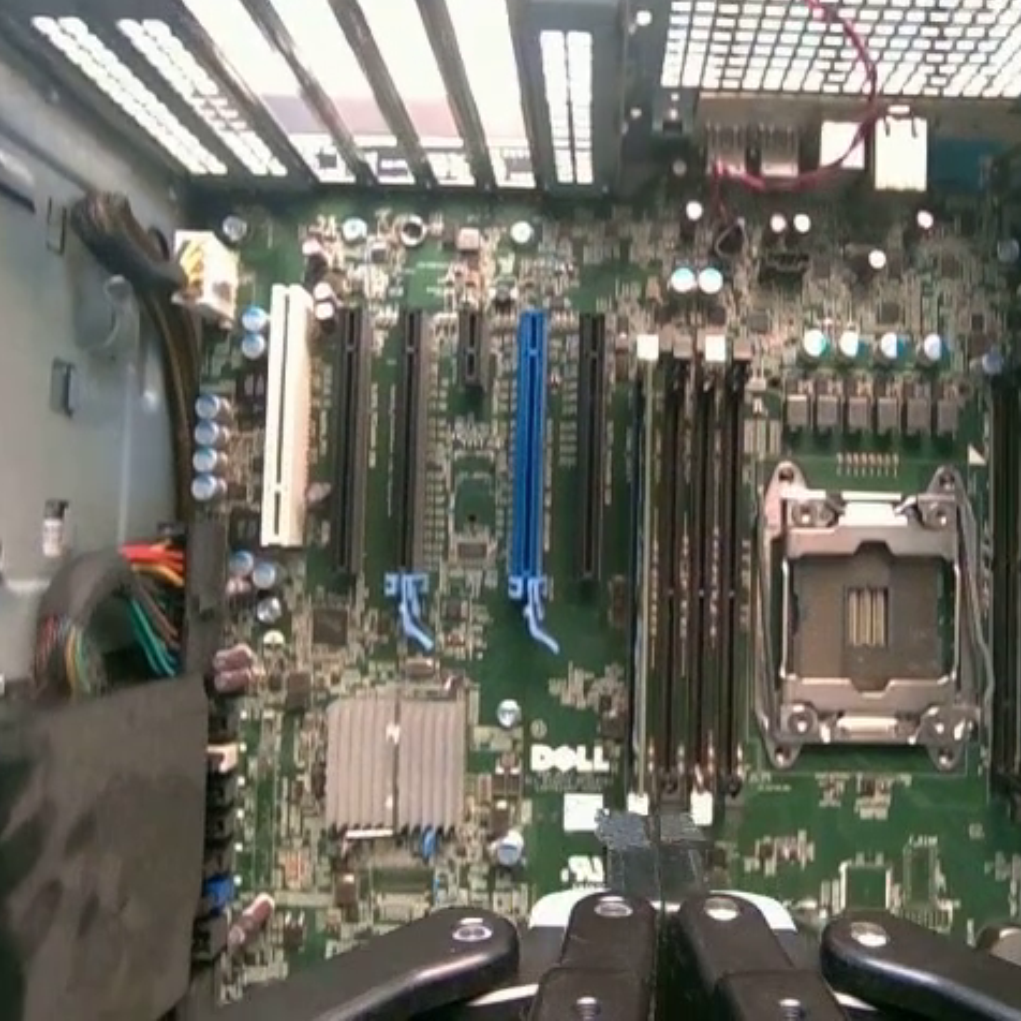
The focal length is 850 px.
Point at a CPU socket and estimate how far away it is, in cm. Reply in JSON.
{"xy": [861, 582], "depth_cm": 29.0}
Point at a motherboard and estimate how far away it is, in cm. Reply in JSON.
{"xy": [700, 500], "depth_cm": 29.2}
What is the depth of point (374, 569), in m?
0.292
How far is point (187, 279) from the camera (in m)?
0.257
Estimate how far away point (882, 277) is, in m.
0.299
